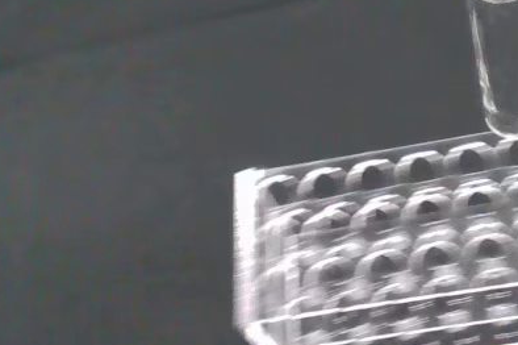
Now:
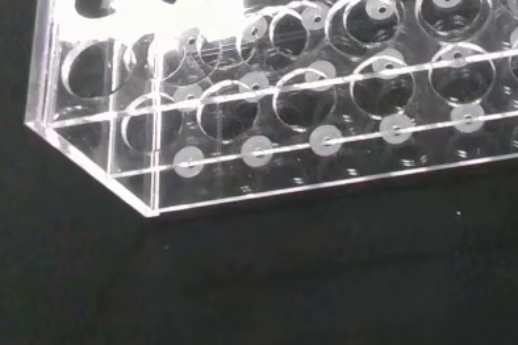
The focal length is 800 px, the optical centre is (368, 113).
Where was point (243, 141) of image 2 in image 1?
[353, 332]
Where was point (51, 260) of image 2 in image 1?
out of view
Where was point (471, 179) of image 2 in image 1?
out of view
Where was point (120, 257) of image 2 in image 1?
out of view
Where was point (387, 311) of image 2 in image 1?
out of view
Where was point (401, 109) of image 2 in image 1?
[459, 309]
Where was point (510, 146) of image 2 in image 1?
out of view
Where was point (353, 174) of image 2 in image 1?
out of view
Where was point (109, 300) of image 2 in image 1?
out of view
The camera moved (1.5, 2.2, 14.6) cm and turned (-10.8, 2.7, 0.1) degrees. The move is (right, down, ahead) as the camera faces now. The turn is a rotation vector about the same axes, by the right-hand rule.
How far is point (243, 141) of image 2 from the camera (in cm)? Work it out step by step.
Match in image 1: (353, 332)
Lens distortion: small
With the camera's turn undone = (353, 332) rotated by (10.8, -2.7, -0.1) degrees = (316, 176)
Disparity in x = 316 - 243 = 73 px
Pixels from centre = 316 - 368 = -52 px
Depth = (focal length * move right - pixels from centre * move ahead) / disparity = (800 * 1.5 - (-52) * 14.6) / 73 = (1200 - (-759.2)) / 73 = 1959.2 / 73 = 26.8 cm
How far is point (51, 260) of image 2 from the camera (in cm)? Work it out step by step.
Match in image 1: out of view, so can't triangulate
Depth ~ 27.0 cm
